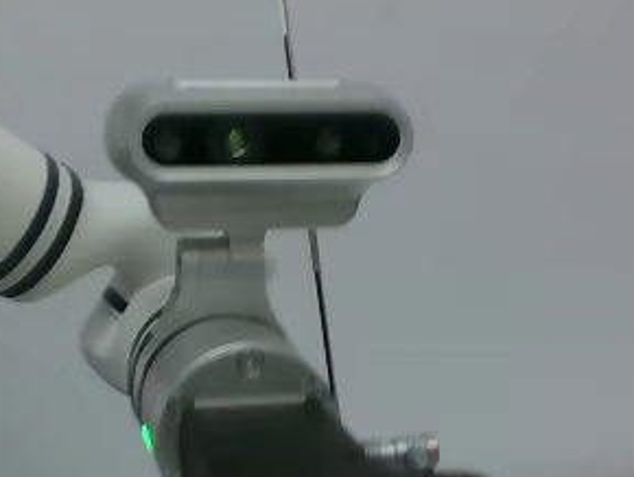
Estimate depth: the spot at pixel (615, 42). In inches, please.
about 33.3 inches

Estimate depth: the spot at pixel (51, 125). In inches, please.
about 32.1 inches

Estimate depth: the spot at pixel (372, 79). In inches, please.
about 32.7 inches

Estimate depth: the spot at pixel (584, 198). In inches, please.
about 33.5 inches

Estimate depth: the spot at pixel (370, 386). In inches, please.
about 33.3 inches

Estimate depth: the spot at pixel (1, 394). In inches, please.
about 32.5 inches

